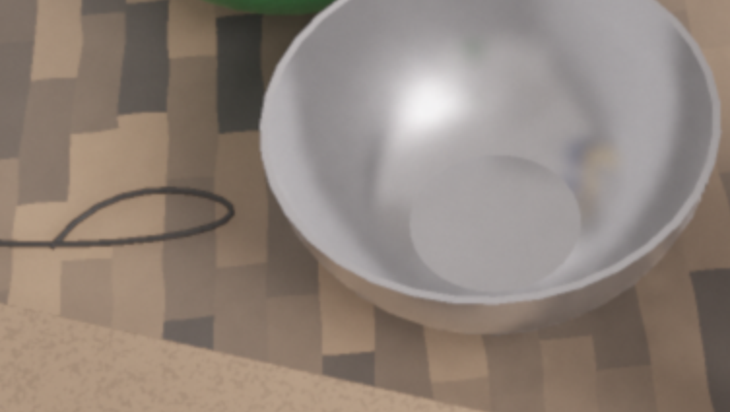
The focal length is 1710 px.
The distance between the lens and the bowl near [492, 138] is 74.4 cm.
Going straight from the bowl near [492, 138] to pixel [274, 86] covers 11.1 cm.
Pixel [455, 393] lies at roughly 67.5 cm from the camera.
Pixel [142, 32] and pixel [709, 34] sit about 26.4 cm from each other.
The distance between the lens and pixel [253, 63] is 79.3 cm.
